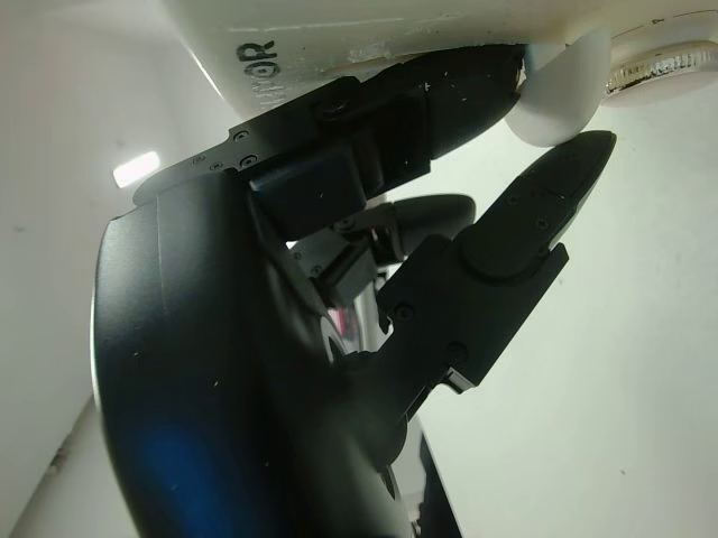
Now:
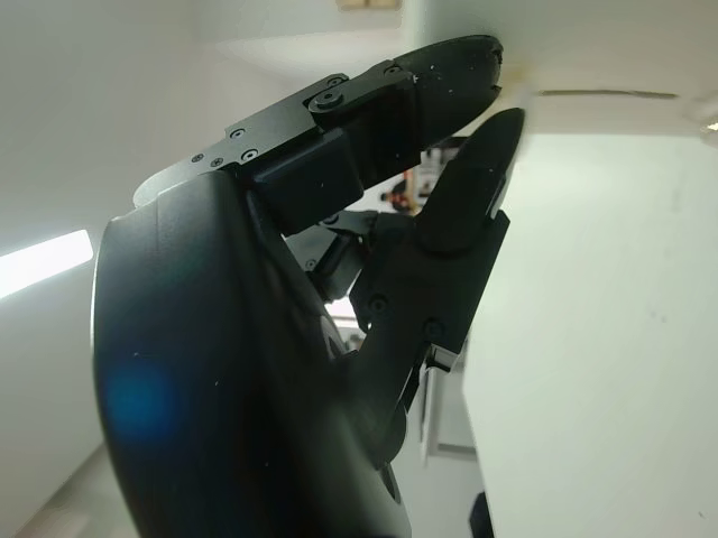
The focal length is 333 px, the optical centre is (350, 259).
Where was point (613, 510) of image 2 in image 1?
[524, 502]
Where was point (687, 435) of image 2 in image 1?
[569, 438]
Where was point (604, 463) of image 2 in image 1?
[504, 457]
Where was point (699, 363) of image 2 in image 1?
[563, 371]
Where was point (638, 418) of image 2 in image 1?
[522, 418]
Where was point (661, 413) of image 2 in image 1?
[540, 415]
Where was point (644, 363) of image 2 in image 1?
[514, 368]
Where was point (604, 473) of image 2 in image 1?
[507, 466]
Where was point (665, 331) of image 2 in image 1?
[525, 338]
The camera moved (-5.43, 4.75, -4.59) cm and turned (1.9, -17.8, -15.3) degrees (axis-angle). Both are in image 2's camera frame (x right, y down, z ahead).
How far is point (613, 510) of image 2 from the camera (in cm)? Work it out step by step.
Same point in image 1: (524, 502)
Lens distortion: too large to triangulate
Estimated depth: about 26.7 cm
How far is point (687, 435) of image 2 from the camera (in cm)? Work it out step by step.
Same point in image 1: (569, 438)
Lens distortion: too large to triangulate
Estimated depth: about 20.1 cm
